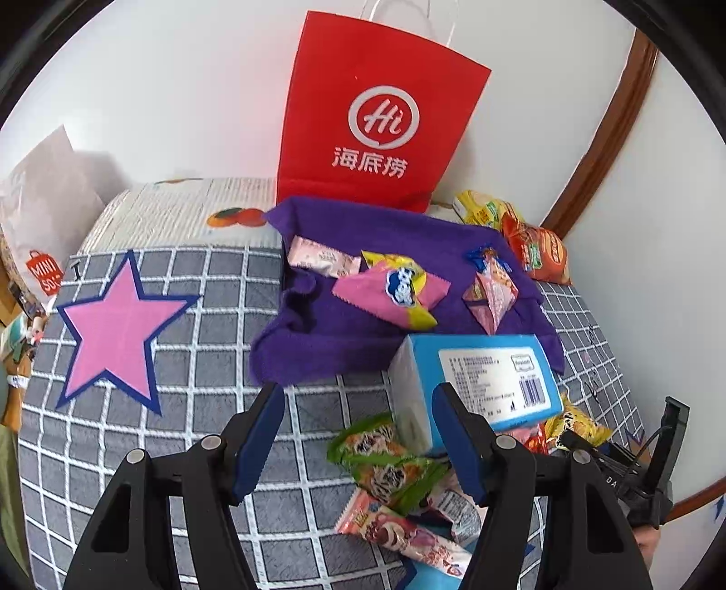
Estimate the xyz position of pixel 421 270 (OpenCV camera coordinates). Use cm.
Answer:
(6.1, -4.1, 25.8)

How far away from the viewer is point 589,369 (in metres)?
0.33

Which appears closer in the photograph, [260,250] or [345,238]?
[260,250]

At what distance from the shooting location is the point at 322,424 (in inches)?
8.06

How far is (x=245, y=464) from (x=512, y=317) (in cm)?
36.5

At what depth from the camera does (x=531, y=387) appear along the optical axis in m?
0.20

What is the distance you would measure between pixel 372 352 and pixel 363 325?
0.05 m

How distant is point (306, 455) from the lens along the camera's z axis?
7.32 inches

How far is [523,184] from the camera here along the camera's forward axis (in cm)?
51.4

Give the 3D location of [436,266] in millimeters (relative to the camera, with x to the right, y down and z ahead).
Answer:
(104, -63, 356)

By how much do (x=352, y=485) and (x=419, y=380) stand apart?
0.10 m

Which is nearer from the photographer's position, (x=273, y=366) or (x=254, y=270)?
(x=273, y=366)

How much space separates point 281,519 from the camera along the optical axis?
0.15 m

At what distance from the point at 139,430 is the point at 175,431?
0.04 m

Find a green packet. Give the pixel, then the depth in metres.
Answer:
(386, 463), 0.156 metres

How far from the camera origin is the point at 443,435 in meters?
0.10

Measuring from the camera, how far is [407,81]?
22.5 cm

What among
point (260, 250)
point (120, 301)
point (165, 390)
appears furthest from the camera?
point (260, 250)
